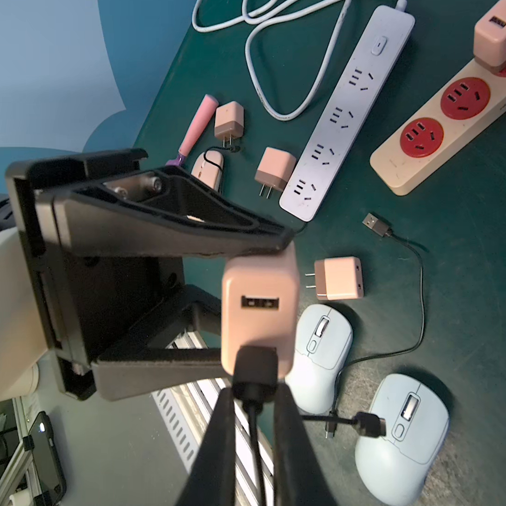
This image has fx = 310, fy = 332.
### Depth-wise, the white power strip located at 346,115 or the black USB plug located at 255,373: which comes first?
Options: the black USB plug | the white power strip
the black USB plug

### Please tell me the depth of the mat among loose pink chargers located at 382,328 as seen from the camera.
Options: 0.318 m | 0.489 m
0.318 m

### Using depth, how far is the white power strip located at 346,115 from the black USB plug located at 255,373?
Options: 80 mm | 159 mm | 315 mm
315 mm

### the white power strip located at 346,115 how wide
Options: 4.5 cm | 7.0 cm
4.5 cm

